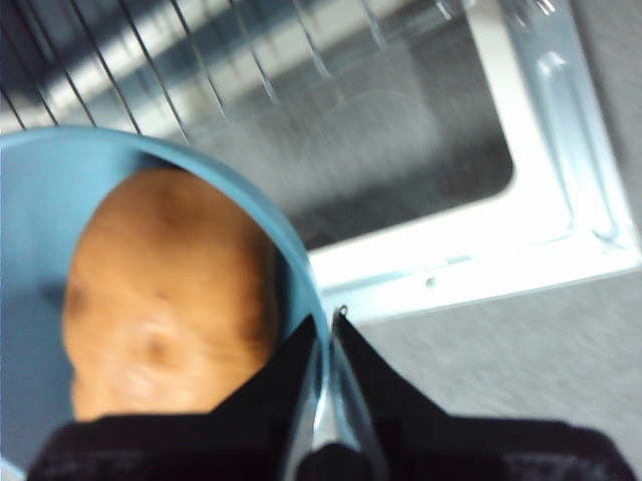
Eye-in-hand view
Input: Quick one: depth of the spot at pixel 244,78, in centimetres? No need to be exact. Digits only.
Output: 27
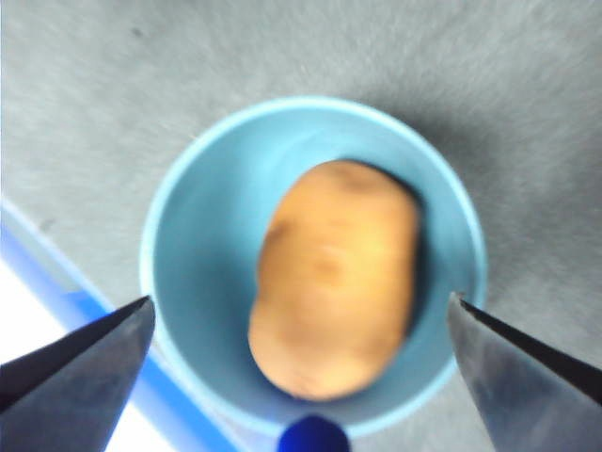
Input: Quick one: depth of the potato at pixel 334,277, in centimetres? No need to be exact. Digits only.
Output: 15
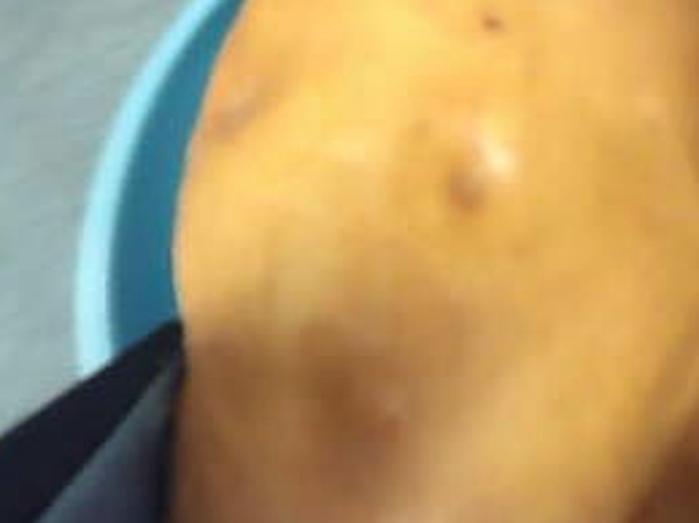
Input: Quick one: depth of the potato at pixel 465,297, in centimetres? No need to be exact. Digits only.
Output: 10
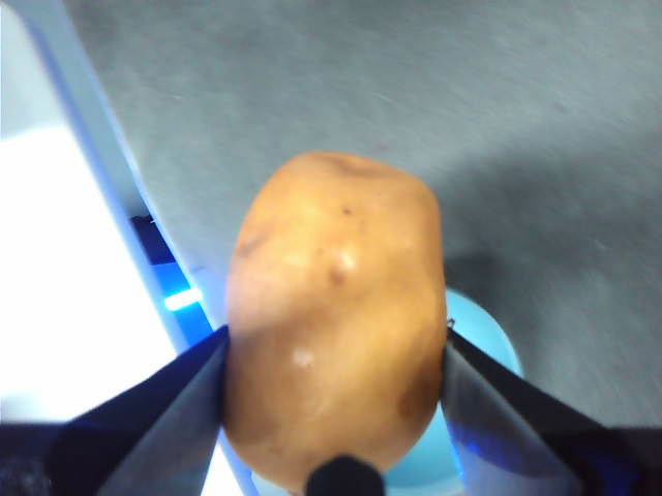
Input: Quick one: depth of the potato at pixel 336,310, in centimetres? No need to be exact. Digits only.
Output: 11
